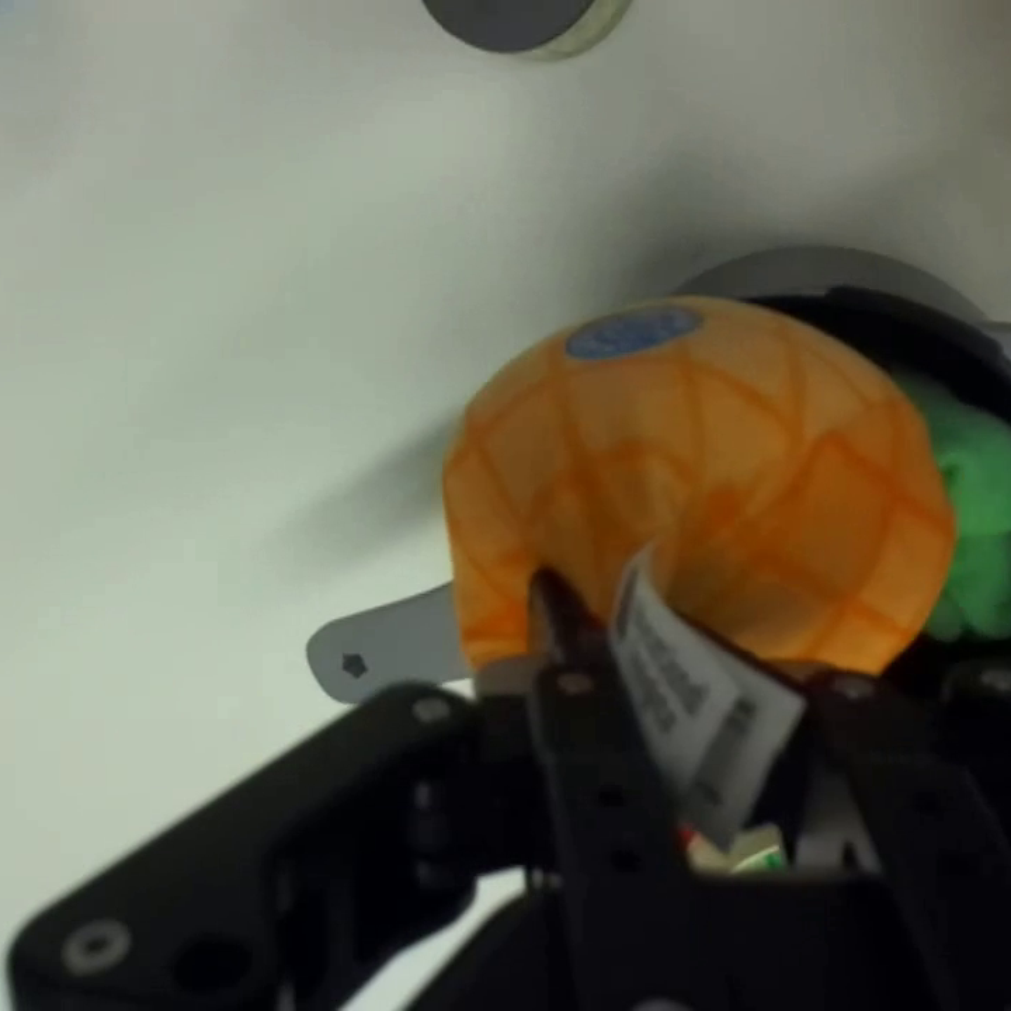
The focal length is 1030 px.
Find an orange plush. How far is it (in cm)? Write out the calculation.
Pixel: (687, 430)
Edge pixels: (444, 482), (942, 487)
Apparent span = sqrt((942 - 444)^2 + (487 - 482)^2) = 498 px
Actual span ≈ 8.2 cm
Depth = focal length * actual span / apparent span = 1030 * 8.2 / 498 = 17.0 cm
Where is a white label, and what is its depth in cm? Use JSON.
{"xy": [718, 711], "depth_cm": 12.2}
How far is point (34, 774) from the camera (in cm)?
42.9
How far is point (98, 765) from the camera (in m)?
0.417
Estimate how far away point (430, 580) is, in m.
0.343
